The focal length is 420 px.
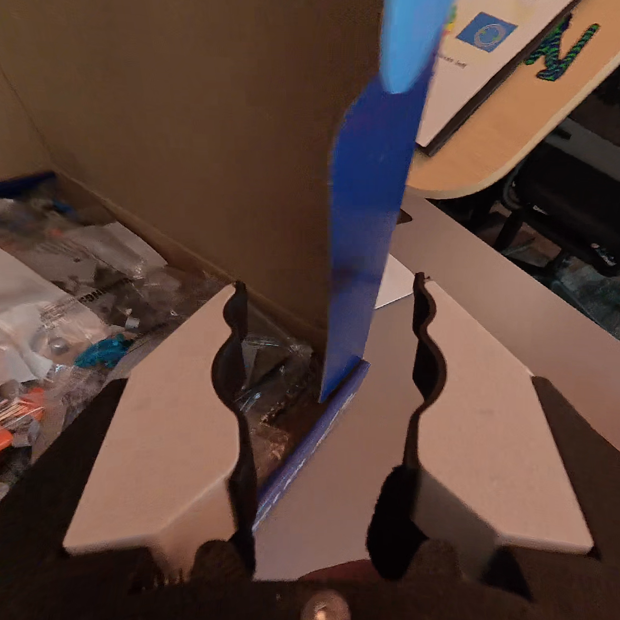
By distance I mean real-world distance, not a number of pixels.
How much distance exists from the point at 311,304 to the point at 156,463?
19.4cm

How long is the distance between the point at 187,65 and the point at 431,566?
20.2 centimetres

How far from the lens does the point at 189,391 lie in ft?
0.29

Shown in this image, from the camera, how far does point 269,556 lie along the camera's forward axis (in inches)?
9.42

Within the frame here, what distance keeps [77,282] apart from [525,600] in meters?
0.31

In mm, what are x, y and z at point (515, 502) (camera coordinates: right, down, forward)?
(32, 30, 64)

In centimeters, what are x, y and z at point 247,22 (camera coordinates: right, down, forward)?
(-2.1, -10.0, 15.5)

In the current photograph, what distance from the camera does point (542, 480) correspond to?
0.220 ft

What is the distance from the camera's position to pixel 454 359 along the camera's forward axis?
94 mm

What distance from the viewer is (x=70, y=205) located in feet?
1.20

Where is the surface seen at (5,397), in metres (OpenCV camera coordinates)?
(-0.156, 0.046, 0.225)

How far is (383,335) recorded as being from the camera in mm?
392

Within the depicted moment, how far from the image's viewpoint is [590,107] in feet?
3.77

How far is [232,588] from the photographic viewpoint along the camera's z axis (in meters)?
0.05

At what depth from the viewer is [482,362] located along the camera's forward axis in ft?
0.30
